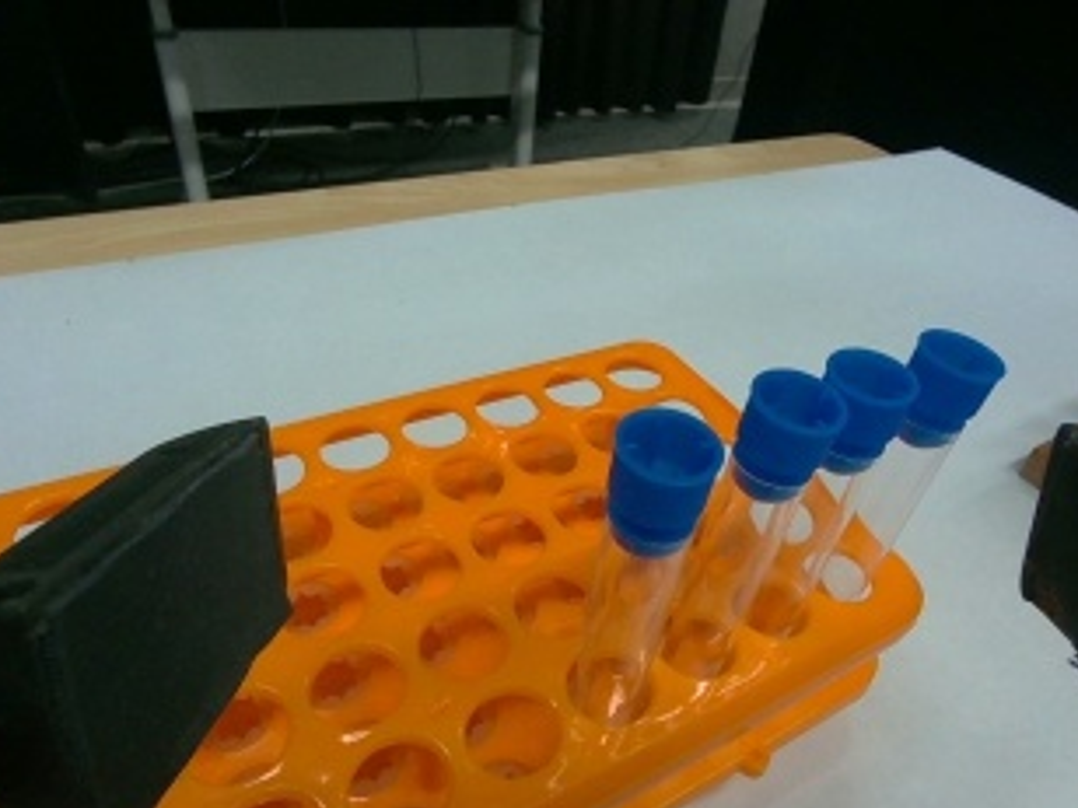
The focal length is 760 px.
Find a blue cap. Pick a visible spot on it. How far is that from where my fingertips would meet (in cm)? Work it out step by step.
Where the fingertips would meet: at (651, 465), depth: about 11.2 cm
Blue cap: at (666, 452), depth: about 11.4 cm
Forward = object depth - fingertip depth = 11.4 - 11.2 = 0.2 cm
Right of the fingertips: about 0.2 cm
Down from the fingertips: about -0.2 cm
Distance = sqrt(forward^2 + right^2 + down^2) = sqrt(0.2^2 + 0.2^2 + (-0.2)^2) = 0.3 cm
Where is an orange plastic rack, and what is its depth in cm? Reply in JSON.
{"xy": [404, 729], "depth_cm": 14.4}
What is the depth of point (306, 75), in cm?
155.6
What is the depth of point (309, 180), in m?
1.854
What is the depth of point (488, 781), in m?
0.137
